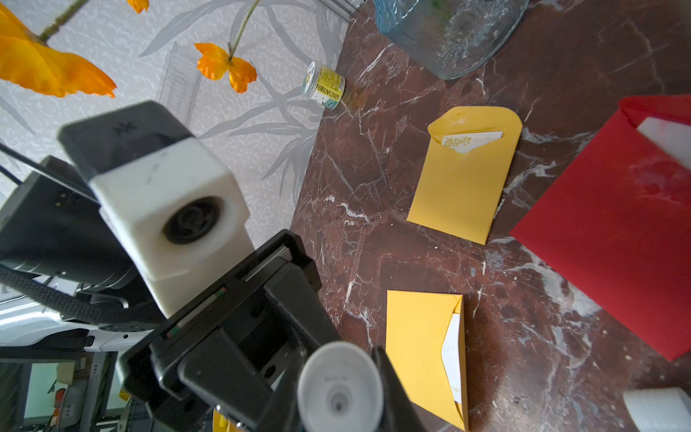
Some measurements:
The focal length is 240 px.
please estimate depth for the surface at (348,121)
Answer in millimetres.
~563 millimetres
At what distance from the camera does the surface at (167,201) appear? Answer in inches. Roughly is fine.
~3 inches
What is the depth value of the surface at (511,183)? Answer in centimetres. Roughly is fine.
~23 centimetres
